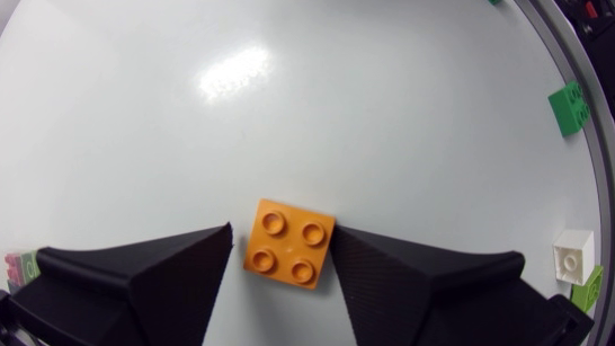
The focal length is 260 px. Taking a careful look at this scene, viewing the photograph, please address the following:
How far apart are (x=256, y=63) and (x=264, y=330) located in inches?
5.57

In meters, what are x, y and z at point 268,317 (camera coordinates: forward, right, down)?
(0.114, -0.018, 0.073)

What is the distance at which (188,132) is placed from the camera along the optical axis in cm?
12.4

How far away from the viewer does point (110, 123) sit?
0.128m

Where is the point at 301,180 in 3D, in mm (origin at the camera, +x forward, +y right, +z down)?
(120, -3, 4)

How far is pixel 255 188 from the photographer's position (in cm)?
12.0

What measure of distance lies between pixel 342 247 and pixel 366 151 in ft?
0.157

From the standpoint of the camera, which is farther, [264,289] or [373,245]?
[264,289]

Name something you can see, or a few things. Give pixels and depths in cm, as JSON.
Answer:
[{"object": "bright oblong glare", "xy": [232, 72], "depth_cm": 12.6}]

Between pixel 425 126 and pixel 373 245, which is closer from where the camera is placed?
pixel 373 245

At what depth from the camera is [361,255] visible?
3.06 inches

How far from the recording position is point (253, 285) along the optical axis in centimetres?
11.5

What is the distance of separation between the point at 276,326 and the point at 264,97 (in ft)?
0.385

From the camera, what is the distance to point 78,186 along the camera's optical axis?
0.410ft

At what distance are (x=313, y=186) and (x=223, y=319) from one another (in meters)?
0.085

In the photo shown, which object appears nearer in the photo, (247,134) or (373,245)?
(373,245)

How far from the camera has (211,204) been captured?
12.0cm

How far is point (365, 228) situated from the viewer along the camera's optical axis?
11.6 centimetres
